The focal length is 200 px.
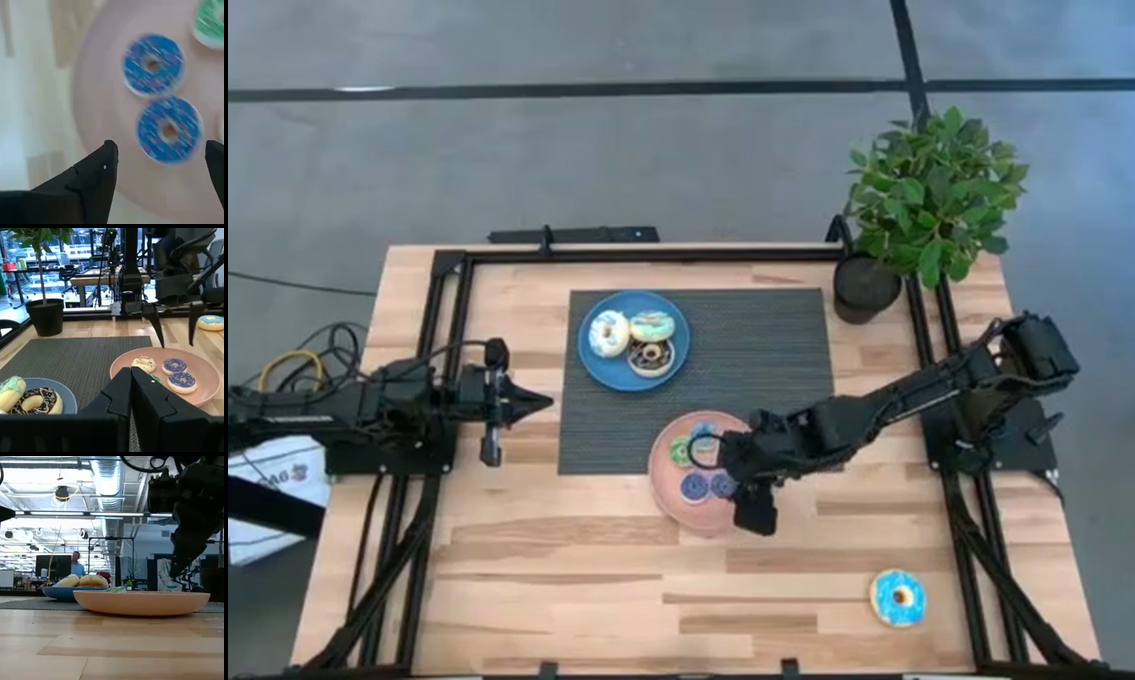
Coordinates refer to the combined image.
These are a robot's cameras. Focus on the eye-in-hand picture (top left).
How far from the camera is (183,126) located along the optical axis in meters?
0.138

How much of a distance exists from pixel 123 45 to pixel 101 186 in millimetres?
129

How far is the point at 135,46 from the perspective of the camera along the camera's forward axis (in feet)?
0.505

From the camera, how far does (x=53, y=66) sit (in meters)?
0.200

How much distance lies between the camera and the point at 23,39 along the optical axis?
214 millimetres

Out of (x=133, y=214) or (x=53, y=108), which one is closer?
(x=133, y=214)

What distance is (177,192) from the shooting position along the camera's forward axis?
0.140 m

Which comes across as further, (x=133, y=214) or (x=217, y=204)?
(x=133, y=214)

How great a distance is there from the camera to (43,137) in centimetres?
19.4

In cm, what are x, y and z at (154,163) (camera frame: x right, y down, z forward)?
(3.3, 3.9, 15.1)

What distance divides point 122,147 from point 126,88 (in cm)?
4.8

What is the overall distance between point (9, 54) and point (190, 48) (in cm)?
17.4

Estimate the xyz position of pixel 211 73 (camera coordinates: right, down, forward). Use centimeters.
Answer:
(7.6, -3.0, 14.6)

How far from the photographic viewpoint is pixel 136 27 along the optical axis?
16.9cm

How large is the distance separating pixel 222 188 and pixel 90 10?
0.185m

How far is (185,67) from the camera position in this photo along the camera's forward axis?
0.153 metres

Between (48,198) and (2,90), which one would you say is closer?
(48,198)
